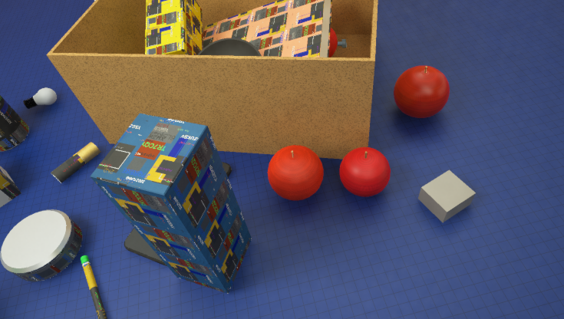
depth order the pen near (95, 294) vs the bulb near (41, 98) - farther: bulb
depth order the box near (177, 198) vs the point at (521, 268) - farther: point at (521, 268)
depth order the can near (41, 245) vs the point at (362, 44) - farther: point at (362, 44)
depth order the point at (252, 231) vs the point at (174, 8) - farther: point at (174, 8)
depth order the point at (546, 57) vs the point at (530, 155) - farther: point at (546, 57)
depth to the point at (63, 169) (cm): 56
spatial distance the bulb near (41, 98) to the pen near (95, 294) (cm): 40
